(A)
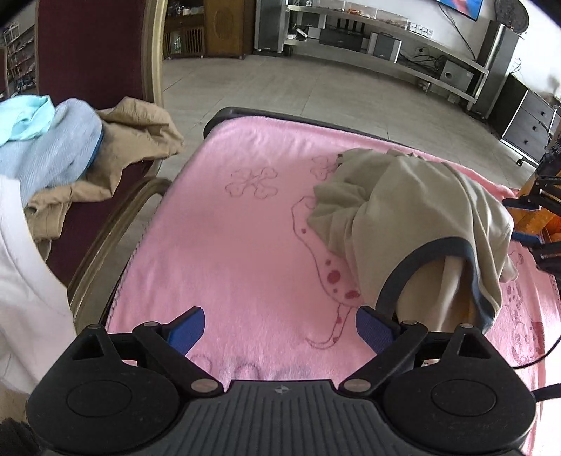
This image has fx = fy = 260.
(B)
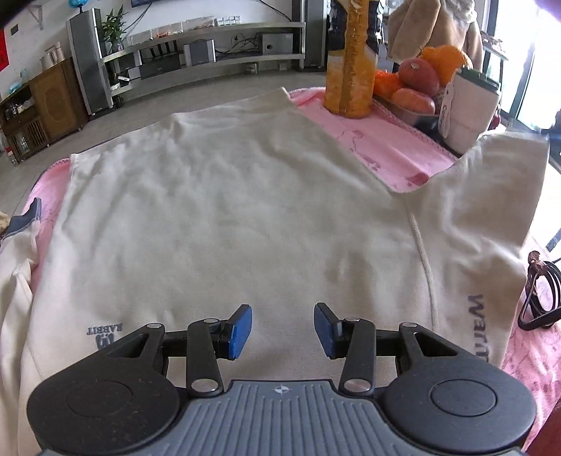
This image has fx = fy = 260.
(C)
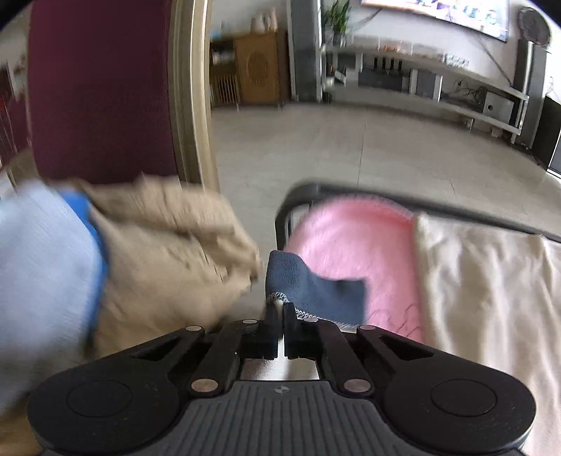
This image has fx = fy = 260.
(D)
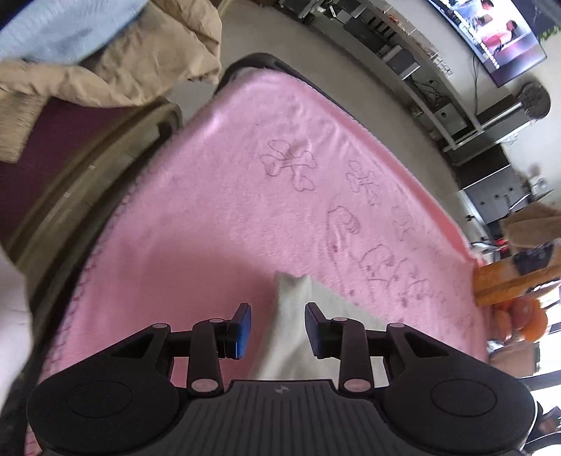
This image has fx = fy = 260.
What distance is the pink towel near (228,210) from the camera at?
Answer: ~20.9 cm.
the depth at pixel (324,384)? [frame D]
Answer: ~6.1 cm.
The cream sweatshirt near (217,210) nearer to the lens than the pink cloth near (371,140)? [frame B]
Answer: Yep.
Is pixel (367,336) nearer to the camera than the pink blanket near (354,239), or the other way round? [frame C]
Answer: Pixel (367,336).
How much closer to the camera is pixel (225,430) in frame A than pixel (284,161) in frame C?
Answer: 109.6 cm.
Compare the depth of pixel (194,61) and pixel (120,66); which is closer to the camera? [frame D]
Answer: Pixel (120,66).
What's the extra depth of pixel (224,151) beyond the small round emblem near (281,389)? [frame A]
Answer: ~30.6 cm.
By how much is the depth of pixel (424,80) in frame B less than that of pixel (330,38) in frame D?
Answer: 123.2 cm.
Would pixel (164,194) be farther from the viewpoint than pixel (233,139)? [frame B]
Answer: Nope.
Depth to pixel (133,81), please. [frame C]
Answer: ~12.6 cm.
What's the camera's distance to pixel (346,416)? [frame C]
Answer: ~4.9 cm.
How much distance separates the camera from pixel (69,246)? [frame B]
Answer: ~19.2 cm.
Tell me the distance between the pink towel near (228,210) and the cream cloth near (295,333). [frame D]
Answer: ~10.9 cm.
